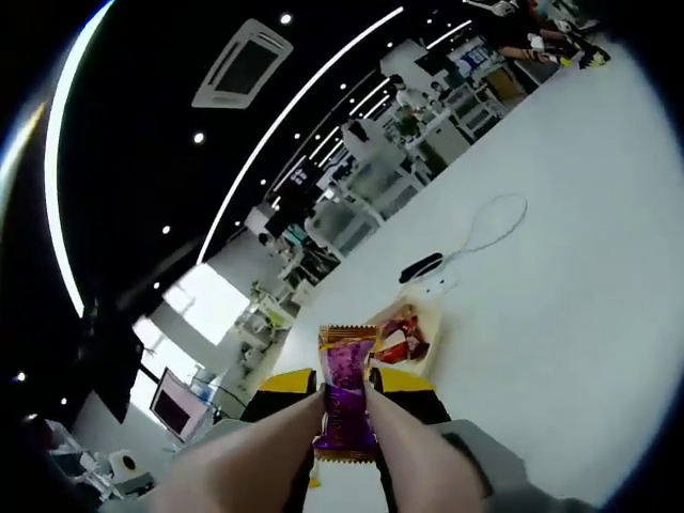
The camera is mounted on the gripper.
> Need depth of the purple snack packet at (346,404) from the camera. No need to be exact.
Looks like 9 centimetres.
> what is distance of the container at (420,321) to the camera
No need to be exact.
It's roughly 35 centimetres from the lens.
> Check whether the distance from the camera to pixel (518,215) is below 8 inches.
nope
